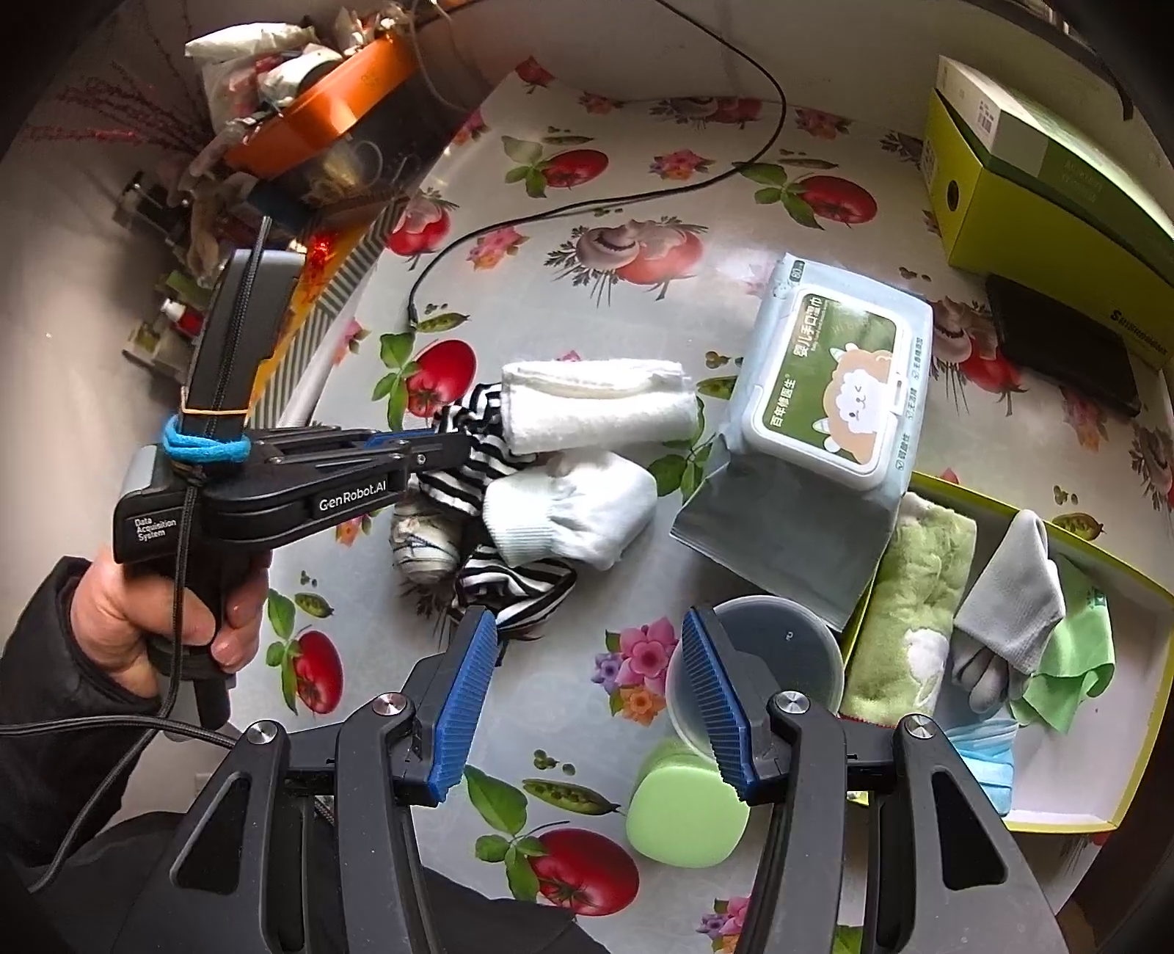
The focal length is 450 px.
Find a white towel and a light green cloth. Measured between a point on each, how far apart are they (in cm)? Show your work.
White towel: pixel (556, 405), depth: about 22.8 cm
Light green cloth: pixel (902, 647), depth: about 15.0 cm
Gap across the image: about 18.7 cm
Depth gap = 22.8 - 15.0 = 7.8 cm
Straight-line distance = sqrt(gap across the image^2 + depth gap^2) = sqrt(18.7^2 + 7.8^2) = 20.3 cm
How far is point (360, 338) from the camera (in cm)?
36.5
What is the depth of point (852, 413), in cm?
15.8
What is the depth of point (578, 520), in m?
0.219
